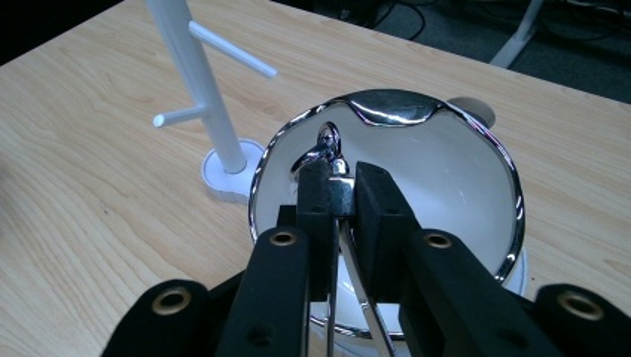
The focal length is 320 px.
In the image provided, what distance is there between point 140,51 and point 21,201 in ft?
0.764

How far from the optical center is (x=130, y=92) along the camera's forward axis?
0.374m

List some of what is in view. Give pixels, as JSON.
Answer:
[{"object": "small silver clasp", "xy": [325, 146]}]

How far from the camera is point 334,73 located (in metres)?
0.360

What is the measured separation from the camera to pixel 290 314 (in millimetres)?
52

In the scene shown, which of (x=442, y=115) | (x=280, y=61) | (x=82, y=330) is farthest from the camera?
(x=280, y=61)

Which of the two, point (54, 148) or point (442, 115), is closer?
point (442, 115)

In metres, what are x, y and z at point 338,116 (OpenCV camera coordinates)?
(0.013, -0.033, 0.174)

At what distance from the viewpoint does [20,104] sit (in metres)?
0.381

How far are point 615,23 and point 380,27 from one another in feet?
3.268

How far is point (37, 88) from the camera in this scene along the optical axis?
15.60 inches

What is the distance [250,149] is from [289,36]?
0.654 ft

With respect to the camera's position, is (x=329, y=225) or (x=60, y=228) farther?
(x=60, y=228)

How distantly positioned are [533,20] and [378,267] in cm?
158.8

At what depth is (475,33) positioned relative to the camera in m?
1.422

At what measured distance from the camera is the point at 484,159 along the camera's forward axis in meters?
0.163

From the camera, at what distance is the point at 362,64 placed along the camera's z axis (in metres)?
0.365

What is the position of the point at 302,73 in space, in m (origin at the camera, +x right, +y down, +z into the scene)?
(-0.014, -0.118, 0.365)
